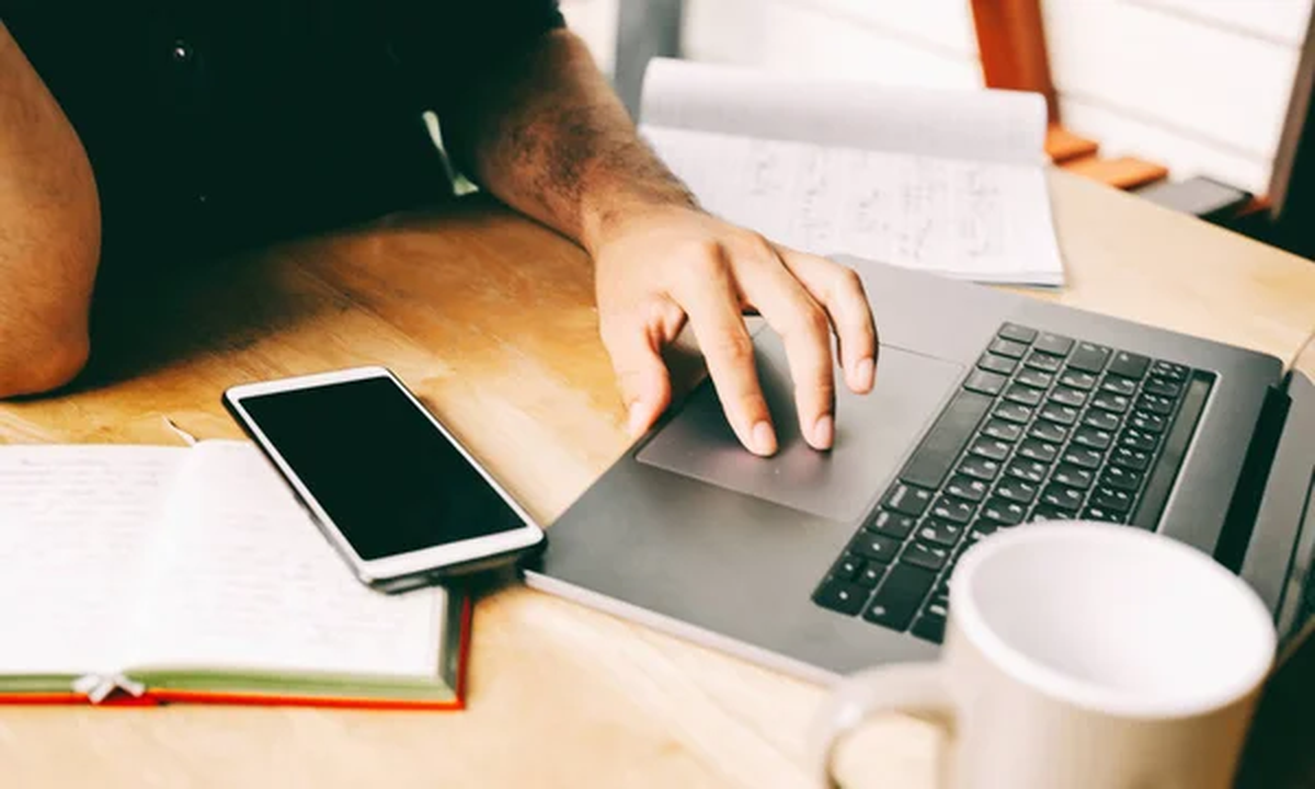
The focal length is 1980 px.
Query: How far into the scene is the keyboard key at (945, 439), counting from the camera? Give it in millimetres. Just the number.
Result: 965
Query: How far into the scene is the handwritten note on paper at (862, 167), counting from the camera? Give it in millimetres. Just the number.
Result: 1303
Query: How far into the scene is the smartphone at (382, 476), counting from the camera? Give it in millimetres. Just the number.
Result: 903
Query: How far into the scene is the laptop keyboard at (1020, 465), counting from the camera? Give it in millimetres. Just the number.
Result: 940
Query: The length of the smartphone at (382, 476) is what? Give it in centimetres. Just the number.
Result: 14.5
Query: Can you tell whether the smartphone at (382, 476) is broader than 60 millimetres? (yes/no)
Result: yes
